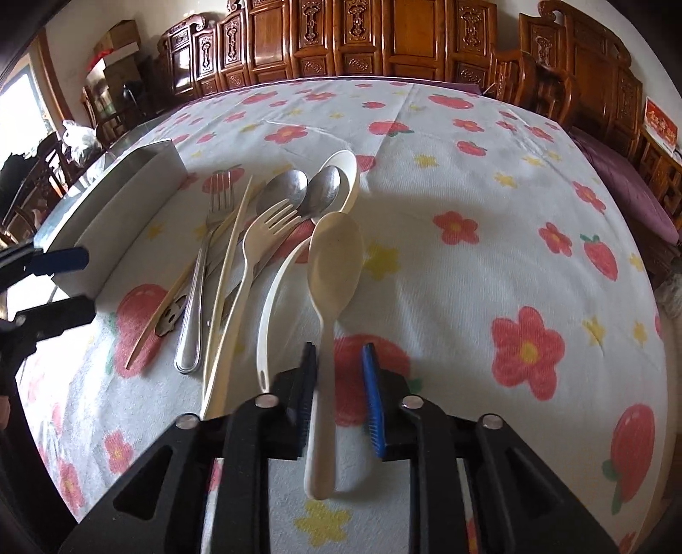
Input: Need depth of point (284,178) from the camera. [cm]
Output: 19.1 centimetres from the camera.
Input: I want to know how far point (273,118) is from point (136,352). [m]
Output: ~0.363 metres
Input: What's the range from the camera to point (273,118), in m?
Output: Its depth is about 0.333 metres.
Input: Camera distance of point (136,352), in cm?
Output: Roughly 13.9 centimetres from the viewpoint.
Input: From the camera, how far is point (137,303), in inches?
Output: Somewhere near 6.5 inches.
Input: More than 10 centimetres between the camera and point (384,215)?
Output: Yes
